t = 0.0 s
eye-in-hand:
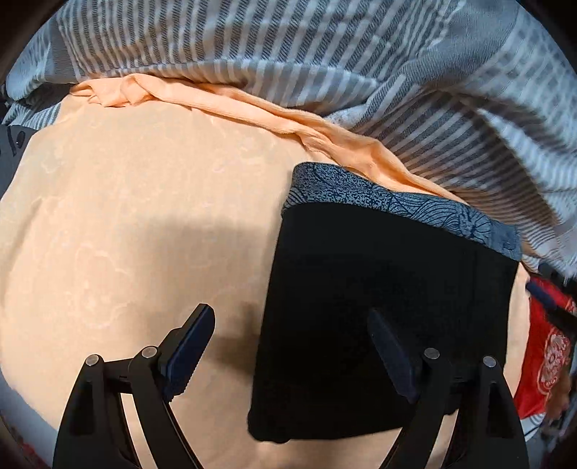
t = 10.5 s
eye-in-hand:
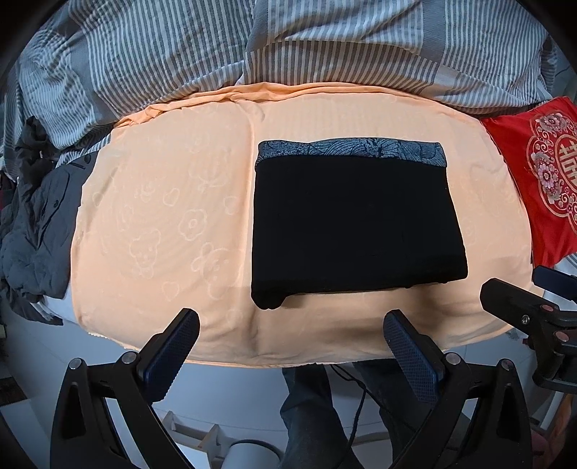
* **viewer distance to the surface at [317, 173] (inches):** 10.1
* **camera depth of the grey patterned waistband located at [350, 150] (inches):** 10.3
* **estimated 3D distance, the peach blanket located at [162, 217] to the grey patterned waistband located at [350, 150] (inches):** 12.3
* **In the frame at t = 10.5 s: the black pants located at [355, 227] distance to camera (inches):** 9.5
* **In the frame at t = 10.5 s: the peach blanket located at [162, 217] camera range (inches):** 13.1
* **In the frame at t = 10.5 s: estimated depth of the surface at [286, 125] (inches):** 14.8
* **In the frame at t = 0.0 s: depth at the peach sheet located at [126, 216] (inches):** 5.6
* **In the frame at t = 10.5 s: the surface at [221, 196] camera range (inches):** 13.6
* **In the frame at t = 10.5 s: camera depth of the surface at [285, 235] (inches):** 9.7
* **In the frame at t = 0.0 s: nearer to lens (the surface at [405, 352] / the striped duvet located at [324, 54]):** surface at [405, 352]
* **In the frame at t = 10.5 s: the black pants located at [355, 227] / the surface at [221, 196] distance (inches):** 8.7
